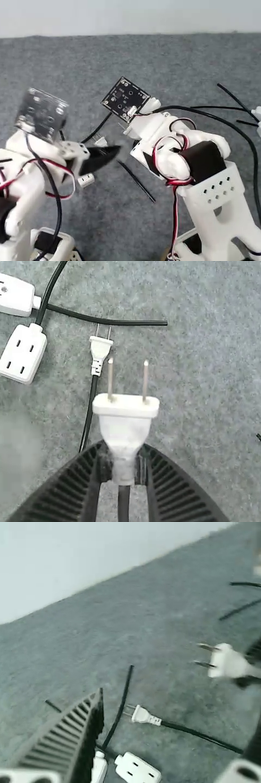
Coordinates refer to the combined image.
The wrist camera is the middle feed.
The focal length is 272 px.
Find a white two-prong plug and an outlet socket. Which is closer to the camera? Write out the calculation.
White two-prong plug: pixel (124, 414), depth ~ 11.4 cm
Outlet socket: pixel (20, 353), depth ~ 24.7 cm
Depths: 11.4 < 24.7
Answer: white two-prong plug
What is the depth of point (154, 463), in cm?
11.9
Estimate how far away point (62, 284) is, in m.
0.283
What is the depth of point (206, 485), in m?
0.301
